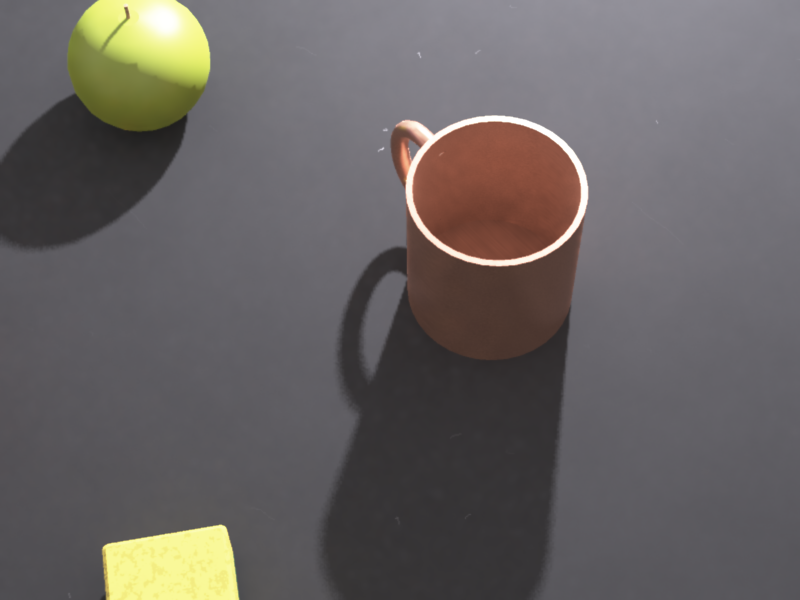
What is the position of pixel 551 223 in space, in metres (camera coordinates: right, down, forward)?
(0.083, -0.042, 0.854)

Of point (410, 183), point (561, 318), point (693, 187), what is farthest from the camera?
point (693, 187)

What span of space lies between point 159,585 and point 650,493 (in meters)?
0.252

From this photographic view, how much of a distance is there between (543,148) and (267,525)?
9.43 inches

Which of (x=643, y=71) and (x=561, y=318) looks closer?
(x=561, y=318)

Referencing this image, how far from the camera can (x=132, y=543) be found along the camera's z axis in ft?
2.463

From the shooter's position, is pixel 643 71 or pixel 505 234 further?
pixel 643 71

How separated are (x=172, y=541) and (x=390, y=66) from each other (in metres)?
0.337

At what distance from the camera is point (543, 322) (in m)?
0.822

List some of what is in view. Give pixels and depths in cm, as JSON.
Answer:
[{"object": "mug", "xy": [490, 215], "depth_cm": 87.7}]

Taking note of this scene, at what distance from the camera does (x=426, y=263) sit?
0.787 metres

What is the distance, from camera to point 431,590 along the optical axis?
30.47 inches

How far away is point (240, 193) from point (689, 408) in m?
0.281

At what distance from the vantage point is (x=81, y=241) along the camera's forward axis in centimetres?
88.2

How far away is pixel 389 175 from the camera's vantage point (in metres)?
0.902

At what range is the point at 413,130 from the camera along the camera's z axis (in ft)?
2.676

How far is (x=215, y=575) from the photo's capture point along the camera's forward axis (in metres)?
0.742

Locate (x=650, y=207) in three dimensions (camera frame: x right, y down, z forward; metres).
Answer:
(0.142, -0.053, 0.888)
